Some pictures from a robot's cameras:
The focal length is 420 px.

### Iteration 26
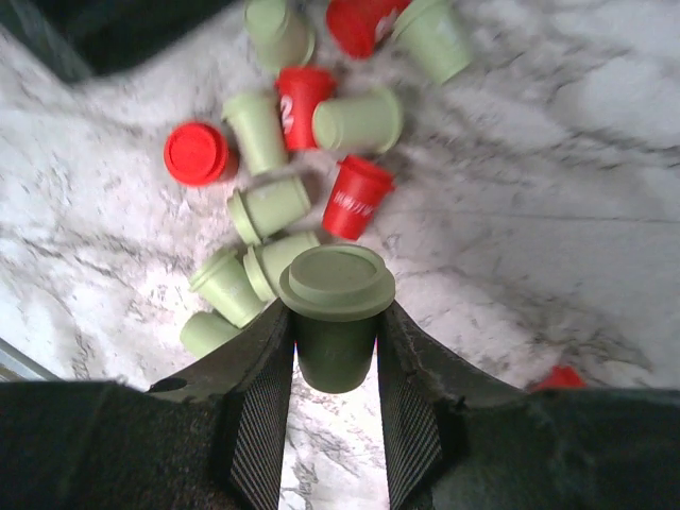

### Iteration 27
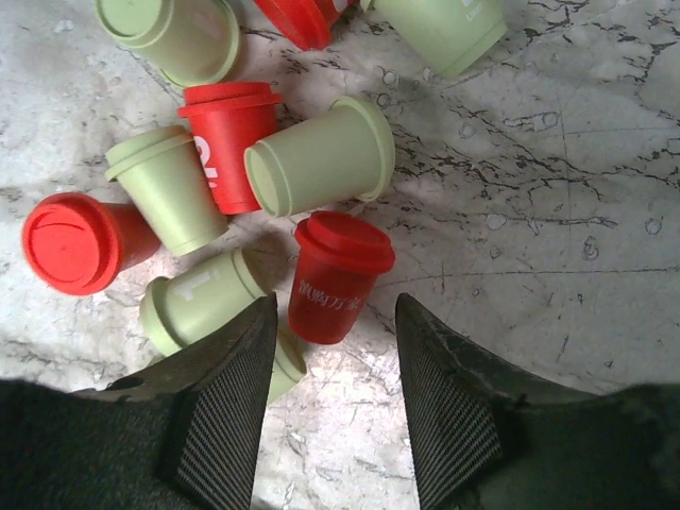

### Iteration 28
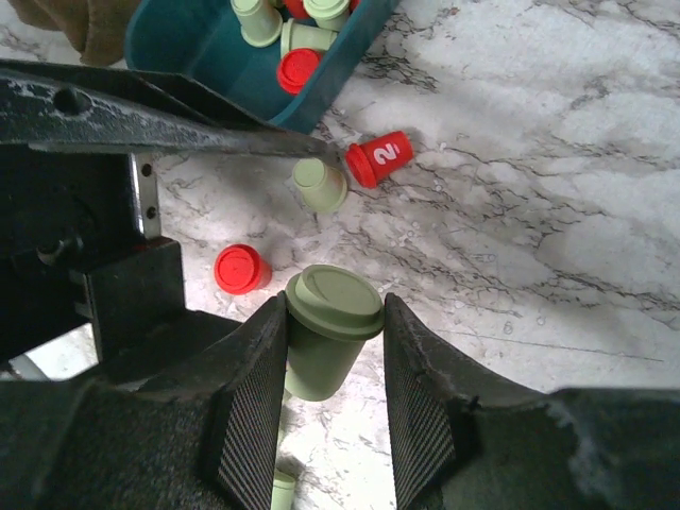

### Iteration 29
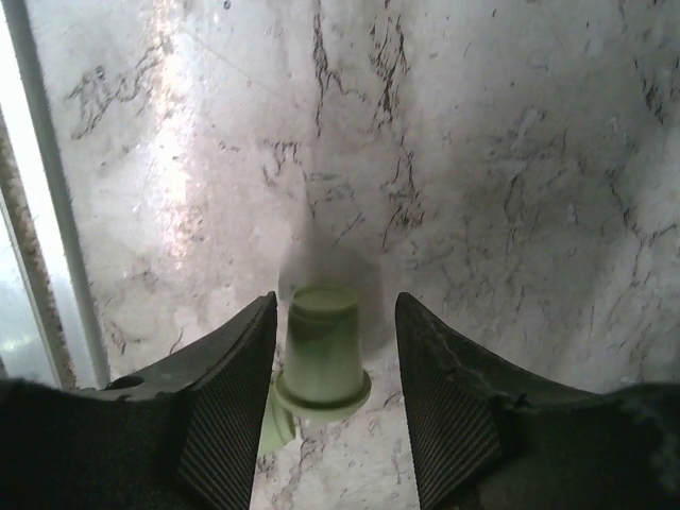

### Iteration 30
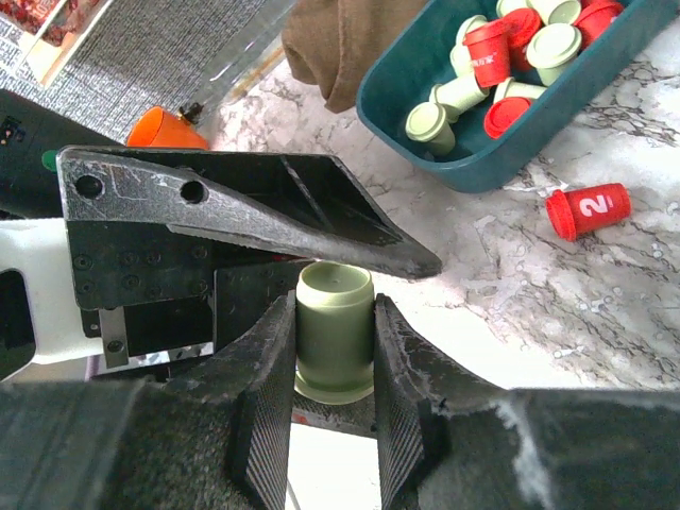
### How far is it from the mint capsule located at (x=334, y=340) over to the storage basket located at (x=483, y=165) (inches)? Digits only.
8.3

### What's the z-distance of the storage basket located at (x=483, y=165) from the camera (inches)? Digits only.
11.4

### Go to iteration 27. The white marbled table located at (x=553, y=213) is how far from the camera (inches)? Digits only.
6.1

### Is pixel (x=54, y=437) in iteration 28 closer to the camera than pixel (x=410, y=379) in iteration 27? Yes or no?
Yes

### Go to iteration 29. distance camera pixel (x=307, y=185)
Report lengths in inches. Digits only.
5.6

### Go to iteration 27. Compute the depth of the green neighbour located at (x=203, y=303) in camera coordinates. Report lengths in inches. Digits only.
5.9

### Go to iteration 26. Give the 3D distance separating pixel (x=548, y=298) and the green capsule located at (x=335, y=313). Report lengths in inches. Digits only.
7.1

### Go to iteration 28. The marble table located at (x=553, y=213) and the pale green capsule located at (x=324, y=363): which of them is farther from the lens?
marble table

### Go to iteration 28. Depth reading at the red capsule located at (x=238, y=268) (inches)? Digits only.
11.5

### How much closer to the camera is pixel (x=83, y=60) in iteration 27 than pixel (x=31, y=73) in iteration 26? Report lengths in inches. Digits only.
4.2

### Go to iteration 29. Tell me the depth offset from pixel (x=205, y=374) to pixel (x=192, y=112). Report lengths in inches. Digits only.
2.0

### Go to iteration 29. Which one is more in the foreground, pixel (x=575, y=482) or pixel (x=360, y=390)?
pixel (x=575, y=482)

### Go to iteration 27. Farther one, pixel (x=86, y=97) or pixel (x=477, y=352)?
pixel (x=86, y=97)

